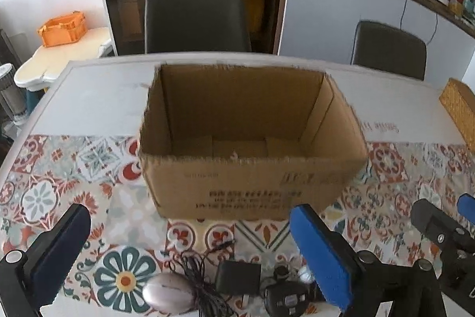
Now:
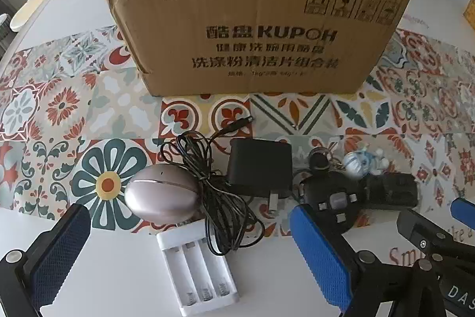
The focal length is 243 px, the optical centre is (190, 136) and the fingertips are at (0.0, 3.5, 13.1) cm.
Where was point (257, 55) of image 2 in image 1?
[242, 203]
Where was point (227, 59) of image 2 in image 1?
[221, 205]
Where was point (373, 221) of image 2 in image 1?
[319, 310]
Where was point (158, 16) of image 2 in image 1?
[176, 182]
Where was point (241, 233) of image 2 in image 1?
out of view
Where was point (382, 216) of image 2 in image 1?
[326, 307]
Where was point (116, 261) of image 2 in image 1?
out of view
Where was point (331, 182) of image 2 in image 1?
[286, 288]
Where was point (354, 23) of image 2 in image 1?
[316, 186]
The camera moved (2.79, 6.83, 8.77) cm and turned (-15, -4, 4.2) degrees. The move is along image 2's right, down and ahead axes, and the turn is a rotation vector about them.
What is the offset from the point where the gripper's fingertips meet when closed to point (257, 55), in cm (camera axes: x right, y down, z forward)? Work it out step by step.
Match in image 1: (242, 203)
Lens distortion: too large to triangulate
Depth by eye ~ 19.1 cm
Right of the camera ~ 5.6 cm
Down from the camera ~ -6.8 cm
Offset = (right, down, depth) - fingertips = (5.6, -6.8, 19.1) - (0.0, 3.5, 13.1) = (5.6, -10.3, 6.0) cm
If I closed now, would that point be between the fingertips? no
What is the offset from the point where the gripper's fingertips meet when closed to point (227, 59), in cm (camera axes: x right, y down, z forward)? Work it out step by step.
Match in image 1: (221, 205)
Lens distortion: too large to triangulate
Depth by eye ~ 20.0 cm
Right of the camera ~ 3.2 cm
Down from the camera ~ -6.6 cm
Offset = (right, down, depth) - fingertips = (3.2, -6.6, 20.0) - (0.0, 3.5, 13.1) = (3.2, -10.1, 6.9) cm
If I closed now, would that point be between the fingertips? no
